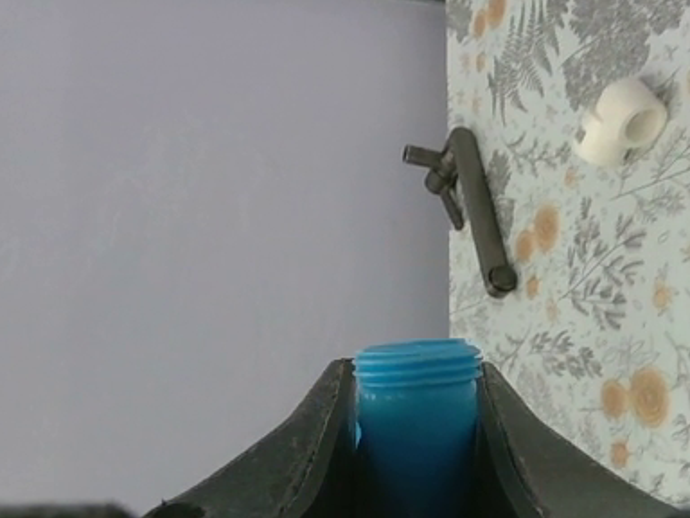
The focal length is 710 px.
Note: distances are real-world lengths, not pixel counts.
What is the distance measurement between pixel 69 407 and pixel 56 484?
0.077 metres

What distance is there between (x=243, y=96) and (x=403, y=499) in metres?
0.742

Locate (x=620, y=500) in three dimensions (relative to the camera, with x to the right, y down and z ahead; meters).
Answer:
(0.031, 0.027, 0.074)

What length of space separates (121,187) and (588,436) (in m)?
0.532

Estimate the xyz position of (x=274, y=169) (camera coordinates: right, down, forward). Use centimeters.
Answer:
(-7.7, -9.9, 81.0)

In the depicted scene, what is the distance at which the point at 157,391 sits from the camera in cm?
75.9

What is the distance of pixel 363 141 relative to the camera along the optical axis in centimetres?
83.8

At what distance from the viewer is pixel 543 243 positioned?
575 millimetres

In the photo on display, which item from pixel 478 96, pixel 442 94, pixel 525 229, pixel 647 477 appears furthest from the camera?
pixel 442 94

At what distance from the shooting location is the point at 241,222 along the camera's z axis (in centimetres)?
79.7

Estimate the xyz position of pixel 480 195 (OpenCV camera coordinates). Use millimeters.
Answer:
(132, -61, 675)

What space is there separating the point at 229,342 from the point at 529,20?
1.469ft

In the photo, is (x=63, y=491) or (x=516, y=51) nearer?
(x=516, y=51)

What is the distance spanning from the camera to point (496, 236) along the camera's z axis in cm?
64.9

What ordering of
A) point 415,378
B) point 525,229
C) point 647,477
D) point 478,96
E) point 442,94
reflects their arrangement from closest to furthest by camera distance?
point 415,378 < point 647,477 < point 525,229 < point 478,96 < point 442,94

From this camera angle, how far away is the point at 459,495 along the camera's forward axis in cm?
11.0

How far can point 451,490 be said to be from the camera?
0.110 m

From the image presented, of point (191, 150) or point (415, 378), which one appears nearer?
point (415, 378)

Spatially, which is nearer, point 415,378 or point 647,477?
point 415,378

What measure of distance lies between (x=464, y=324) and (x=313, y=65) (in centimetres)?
34.7

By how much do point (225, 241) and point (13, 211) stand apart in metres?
0.207

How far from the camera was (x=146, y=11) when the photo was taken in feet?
2.597

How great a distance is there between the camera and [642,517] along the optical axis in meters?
0.068
